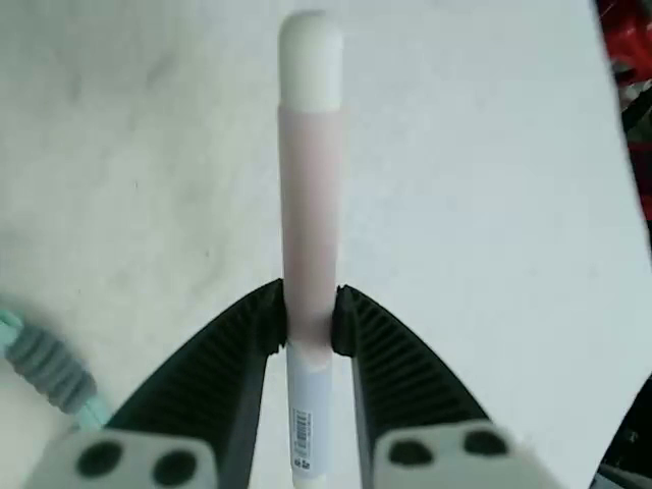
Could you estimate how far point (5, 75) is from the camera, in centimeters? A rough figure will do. 15 cm
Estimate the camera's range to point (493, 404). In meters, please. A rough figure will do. 0.33 m
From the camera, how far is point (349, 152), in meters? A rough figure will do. 0.23 m
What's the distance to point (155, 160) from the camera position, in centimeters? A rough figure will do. 19 cm
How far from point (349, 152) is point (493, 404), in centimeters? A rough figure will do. 21 cm
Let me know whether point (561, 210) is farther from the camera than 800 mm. No
